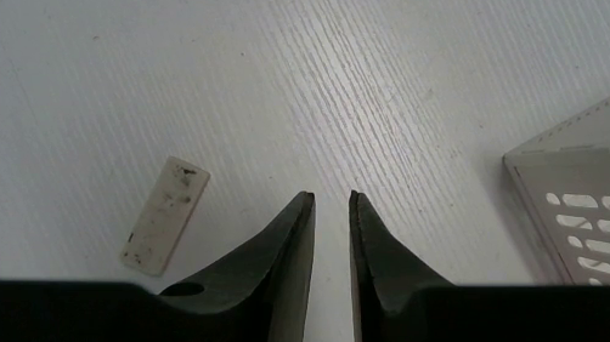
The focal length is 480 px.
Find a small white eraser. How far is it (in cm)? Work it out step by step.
Pixel: (182, 181)
Edge pixels: (138, 269), (190, 164)
Size in pixels = √((190 - 138)² + (269 - 164)²) = 117 px
Physical size ≈ 5.7 cm
Distance = focal length × physical size / size in pixels = 480 × 5.7 / 117 = 23.4 cm
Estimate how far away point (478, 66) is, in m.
0.26
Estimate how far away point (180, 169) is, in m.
0.23
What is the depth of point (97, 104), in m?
0.23
